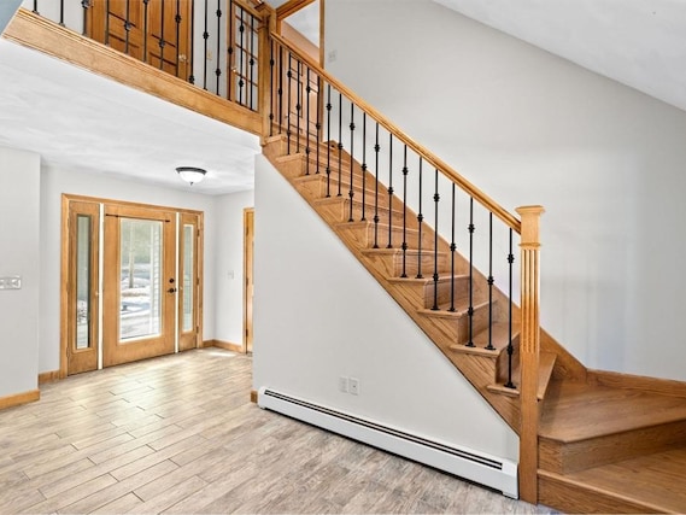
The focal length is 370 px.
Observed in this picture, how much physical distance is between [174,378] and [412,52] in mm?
4200

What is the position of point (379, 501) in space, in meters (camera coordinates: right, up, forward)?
(0.20, -1.32, 2.00)

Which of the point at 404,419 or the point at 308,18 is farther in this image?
the point at 308,18

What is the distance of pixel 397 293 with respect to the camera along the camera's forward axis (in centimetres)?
248

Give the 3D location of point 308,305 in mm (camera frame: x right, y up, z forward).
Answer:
(-284, -392, 3007)

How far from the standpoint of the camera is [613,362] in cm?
267

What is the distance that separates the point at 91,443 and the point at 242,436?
104 centimetres

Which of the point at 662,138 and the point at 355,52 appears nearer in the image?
the point at 662,138

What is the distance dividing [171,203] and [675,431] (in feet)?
17.9

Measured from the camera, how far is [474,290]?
10.6 ft

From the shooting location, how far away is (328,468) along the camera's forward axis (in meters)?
2.31

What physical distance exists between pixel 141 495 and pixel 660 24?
3.64 m

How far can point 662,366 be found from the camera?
2530 millimetres

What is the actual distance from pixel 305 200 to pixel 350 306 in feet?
3.15

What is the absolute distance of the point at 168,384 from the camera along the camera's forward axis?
3859 millimetres

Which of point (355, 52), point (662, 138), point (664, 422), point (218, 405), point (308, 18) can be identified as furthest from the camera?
point (308, 18)

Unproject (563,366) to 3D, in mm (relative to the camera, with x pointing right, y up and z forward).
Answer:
(1690, -832, 2815)

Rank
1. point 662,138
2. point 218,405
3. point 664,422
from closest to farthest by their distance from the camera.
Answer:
point 664,422, point 662,138, point 218,405

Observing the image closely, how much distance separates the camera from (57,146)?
331 cm

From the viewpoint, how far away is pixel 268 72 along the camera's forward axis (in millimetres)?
3348

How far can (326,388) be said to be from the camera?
9.48 ft

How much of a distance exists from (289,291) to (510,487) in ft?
6.62

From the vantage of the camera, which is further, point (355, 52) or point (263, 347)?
point (355, 52)
